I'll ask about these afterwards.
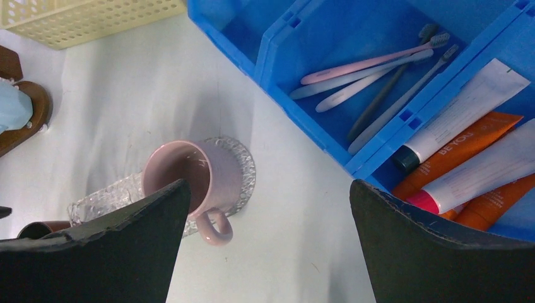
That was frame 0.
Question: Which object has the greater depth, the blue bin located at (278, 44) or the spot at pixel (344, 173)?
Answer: The spot at pixel (344, 173)

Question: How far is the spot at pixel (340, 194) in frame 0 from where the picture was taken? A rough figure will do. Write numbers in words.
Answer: Thirty-five centimetres

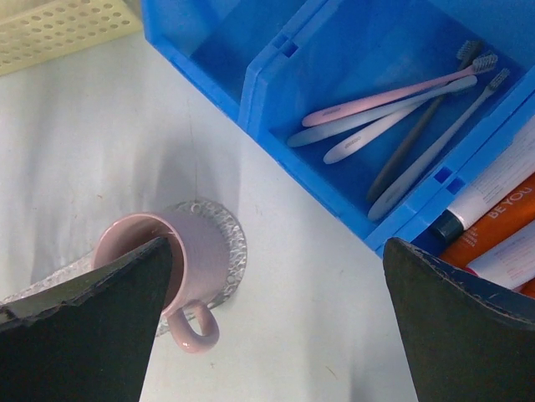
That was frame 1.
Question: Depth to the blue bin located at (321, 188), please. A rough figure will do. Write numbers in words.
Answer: Thirty centimetres

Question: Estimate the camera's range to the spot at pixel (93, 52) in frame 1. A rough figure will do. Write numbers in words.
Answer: Forty-four centimetres

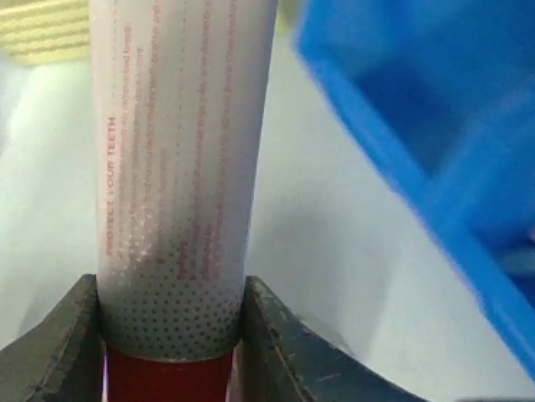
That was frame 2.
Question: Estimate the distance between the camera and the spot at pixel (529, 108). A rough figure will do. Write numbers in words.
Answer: Twenty-eight centimetres

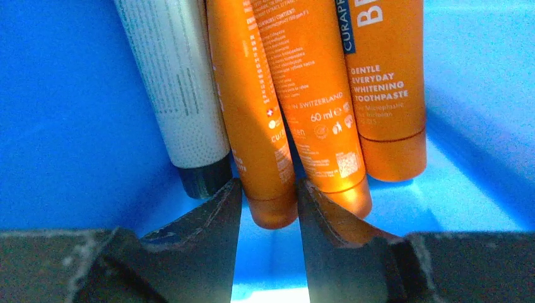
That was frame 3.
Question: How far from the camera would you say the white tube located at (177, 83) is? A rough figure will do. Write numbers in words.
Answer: Twelve centimetres

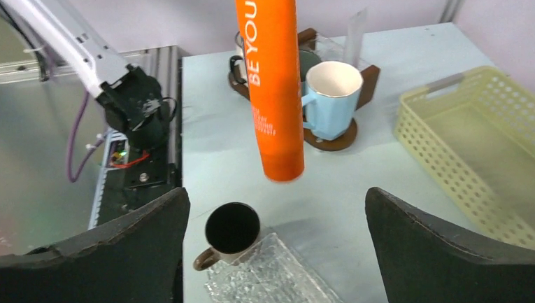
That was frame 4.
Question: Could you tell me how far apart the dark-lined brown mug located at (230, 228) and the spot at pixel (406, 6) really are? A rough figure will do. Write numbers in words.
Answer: Seventy-four centimetres

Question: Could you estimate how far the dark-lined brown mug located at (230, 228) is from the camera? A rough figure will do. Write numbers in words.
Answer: Thirty-nine centimetres

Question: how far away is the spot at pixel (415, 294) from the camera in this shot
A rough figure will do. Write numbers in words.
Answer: Nine centimetres

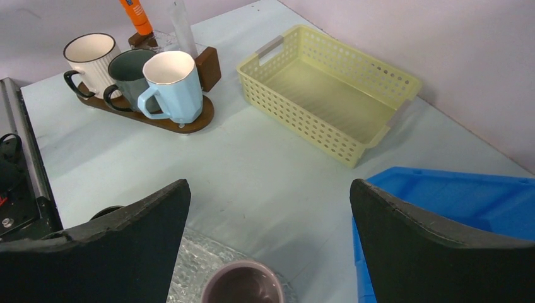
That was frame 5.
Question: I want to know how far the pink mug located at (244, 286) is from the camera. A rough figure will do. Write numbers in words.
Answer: Thirty-six centimetres

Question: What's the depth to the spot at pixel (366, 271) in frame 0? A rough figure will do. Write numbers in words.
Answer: Thirty-three centimetres

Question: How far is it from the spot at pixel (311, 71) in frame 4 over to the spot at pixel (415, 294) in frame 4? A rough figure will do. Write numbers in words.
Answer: Forty centimetres

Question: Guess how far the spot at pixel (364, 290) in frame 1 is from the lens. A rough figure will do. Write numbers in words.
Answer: Thirty-four centimetres

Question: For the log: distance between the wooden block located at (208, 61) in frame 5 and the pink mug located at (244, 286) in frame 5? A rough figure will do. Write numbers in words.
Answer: Forty-two centimetres

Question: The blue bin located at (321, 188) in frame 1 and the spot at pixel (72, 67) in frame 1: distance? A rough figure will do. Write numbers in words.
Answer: Thirty-six centimetres

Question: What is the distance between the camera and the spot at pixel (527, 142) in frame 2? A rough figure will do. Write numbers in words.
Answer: Twenty-eight centimetres

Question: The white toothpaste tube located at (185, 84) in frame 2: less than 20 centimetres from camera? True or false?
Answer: True

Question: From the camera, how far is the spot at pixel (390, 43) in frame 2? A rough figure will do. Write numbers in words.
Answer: Forty-three centimetres

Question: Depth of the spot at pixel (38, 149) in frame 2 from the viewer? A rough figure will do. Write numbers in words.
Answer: Fifty-one centimetres

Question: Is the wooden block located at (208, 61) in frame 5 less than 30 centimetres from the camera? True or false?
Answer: False

